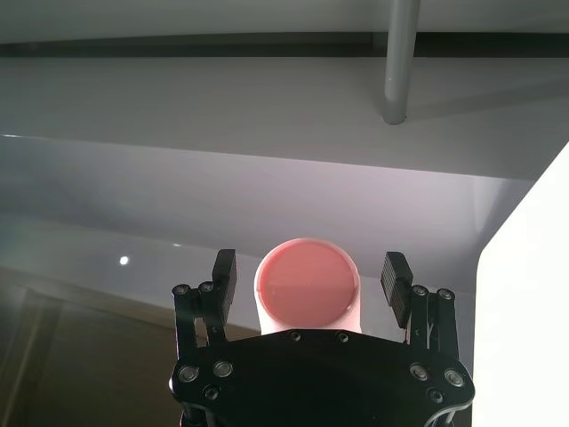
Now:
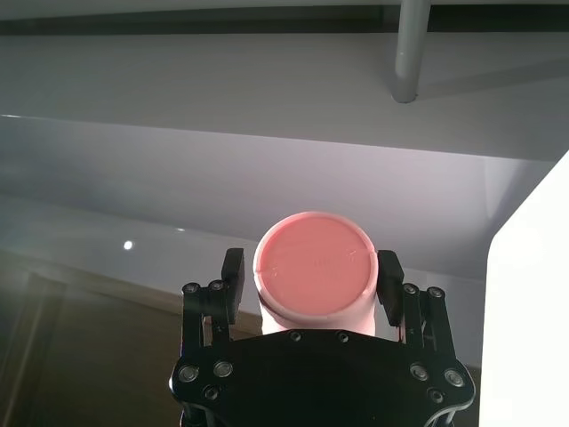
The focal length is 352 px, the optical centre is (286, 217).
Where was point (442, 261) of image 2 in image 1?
[433, 274]
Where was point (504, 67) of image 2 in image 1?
[487, 90]
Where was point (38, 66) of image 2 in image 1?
[39, 86]
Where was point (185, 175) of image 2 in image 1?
[182, 192]
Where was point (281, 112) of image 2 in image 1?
[276, 132]
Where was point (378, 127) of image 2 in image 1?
[369, 147]
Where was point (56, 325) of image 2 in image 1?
[51, 341]
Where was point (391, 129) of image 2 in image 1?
[381, 149]
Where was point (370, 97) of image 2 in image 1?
[361, 118]
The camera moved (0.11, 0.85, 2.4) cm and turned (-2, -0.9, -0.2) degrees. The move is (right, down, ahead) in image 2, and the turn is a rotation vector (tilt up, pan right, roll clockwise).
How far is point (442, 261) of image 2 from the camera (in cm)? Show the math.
In image 1: (433, 274)
Lens distortion: small
With the camera's turn undone = (433, 274) rotated by (2, 0.9, 0.2) degrees = (439, 262)
Disparity in x = 439 - 442 = -3 px, too small to triangulate
Depth by eye ≈ 94.6 cm
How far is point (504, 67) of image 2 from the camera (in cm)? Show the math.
In image 1: (487, 90)
Lens distortion: small
With the camera's turn undone = (487, 90) rotated by (2, 0.9, 0.2) degrees = (498, 75)
Disparity in y = 75 - 67 = 8 px, too small to triangulate
Depth by eye ≈ 71.8 cm
